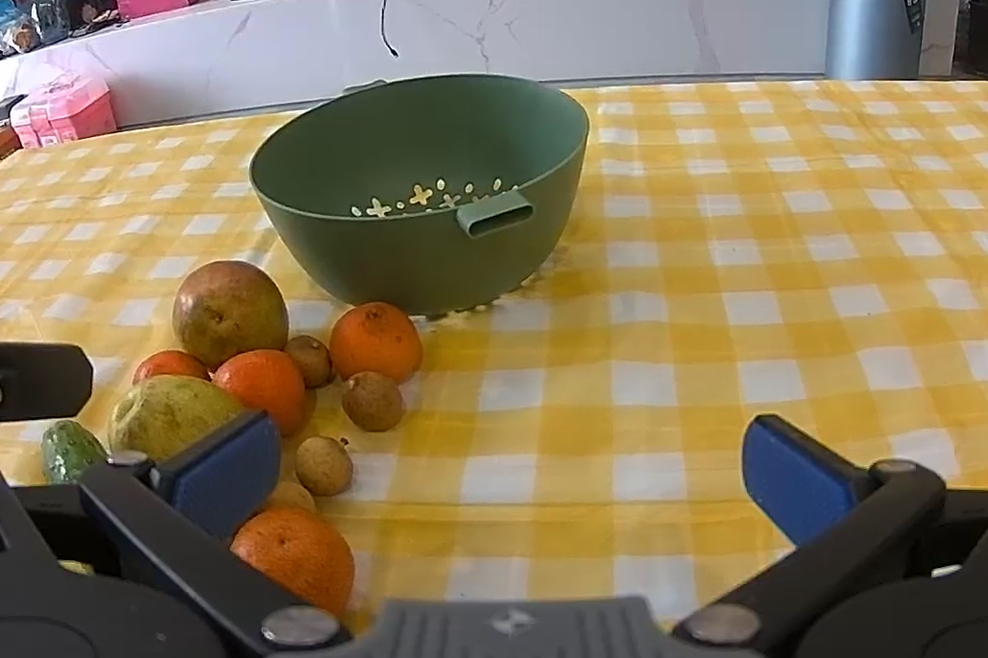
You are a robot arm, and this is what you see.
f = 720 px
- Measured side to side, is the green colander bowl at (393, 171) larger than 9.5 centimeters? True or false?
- true
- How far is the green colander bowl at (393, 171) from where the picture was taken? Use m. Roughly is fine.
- about 0.49 meters
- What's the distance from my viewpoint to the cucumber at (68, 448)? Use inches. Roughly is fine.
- about 10 inches
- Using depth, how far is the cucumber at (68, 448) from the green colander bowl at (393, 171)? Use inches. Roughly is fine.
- about 12 inches
